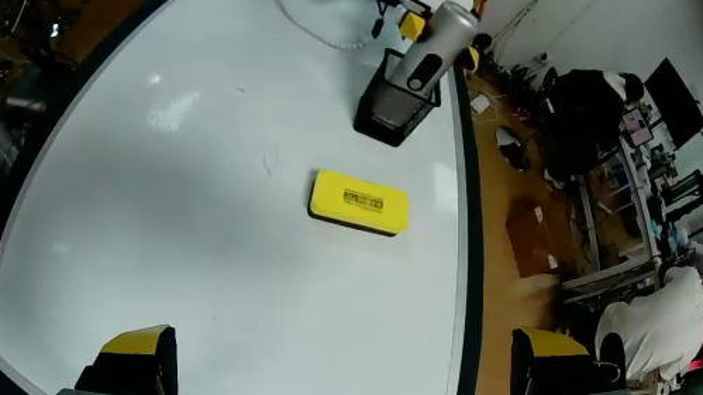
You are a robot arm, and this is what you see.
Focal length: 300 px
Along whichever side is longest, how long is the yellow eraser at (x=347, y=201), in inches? 4.3 in
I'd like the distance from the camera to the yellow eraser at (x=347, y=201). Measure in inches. 12.4 in
